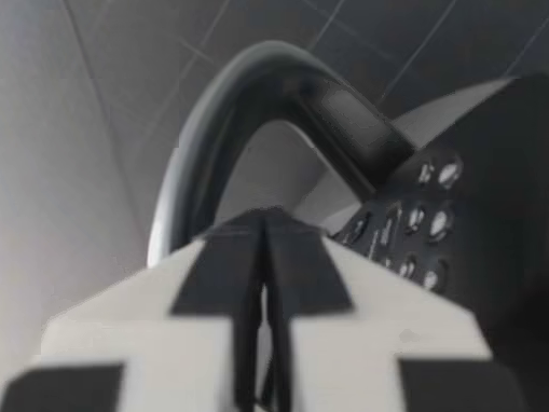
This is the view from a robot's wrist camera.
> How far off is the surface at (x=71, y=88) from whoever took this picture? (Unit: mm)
337 millimetres
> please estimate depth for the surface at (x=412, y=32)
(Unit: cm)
35.3 centimetres
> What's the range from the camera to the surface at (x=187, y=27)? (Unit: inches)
13.1 inches
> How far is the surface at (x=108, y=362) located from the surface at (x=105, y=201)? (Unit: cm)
31.5 centimetres
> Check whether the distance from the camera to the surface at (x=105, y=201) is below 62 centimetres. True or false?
true
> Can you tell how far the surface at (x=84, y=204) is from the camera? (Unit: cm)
36.5 centimetres
